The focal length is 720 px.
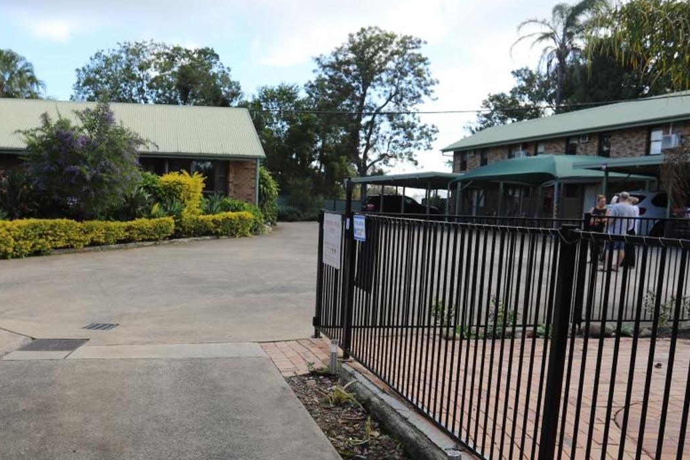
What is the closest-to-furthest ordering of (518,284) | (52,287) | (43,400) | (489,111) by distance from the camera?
(518,284), (43,400), (52,287), (489,111)

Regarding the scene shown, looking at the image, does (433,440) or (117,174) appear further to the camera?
(117,174)

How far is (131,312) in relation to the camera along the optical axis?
9150mm

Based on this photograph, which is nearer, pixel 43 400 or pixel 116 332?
pixel 43 400

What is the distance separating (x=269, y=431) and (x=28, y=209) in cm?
1505

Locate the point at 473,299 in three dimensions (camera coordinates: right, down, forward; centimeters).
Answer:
(77, 43, 452)

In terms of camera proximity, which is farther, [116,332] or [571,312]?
[116,332]

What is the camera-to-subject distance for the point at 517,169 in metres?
24.7

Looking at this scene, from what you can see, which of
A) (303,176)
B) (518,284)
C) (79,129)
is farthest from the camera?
(303,176)

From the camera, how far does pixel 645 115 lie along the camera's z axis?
28121 mm

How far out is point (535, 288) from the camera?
10502 millimetres

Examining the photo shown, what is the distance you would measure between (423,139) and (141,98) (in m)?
21.2

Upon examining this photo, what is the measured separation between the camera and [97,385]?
5.39m

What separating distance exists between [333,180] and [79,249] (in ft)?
95.5

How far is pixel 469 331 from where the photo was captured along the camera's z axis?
4.42 metres

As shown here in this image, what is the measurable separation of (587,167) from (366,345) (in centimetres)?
1882

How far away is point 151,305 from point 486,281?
21.3 feet

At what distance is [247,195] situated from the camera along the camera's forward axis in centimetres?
2844

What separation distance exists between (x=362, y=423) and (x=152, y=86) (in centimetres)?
5150

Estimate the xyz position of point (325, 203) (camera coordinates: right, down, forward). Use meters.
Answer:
(-0.98, -1.16, 33.77)

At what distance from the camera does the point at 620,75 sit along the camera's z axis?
45.8 metres

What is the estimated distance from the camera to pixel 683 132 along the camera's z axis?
2623 centimetres

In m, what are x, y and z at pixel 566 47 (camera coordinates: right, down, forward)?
(12.41, -10.27, 44.06)
